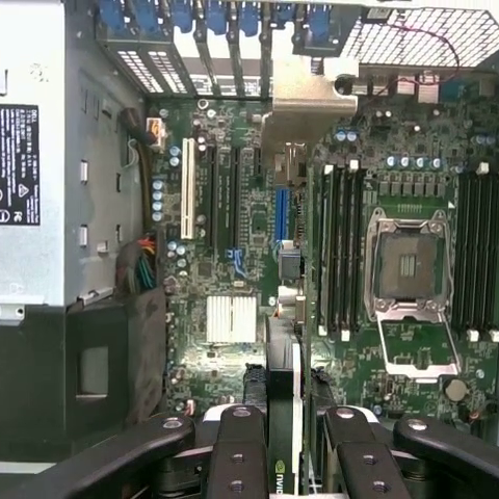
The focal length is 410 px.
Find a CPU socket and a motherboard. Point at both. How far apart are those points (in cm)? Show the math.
CPU socket: pixel (406, 252), depth ≈ 36.8 cm
Motherboard: pixel (395, 220), depth ≈ 36.6 cm
Gap in the image plane ≈ 3.0 cm
Depth gap = 36.8 - 36.6 = 0.2 cm
Distance = √(gap in the image plane² + depth gap²) = √(3.0² + 0.2²) = 3.0 cm
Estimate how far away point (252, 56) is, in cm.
27.4
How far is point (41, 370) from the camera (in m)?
0.23
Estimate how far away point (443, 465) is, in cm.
9.1
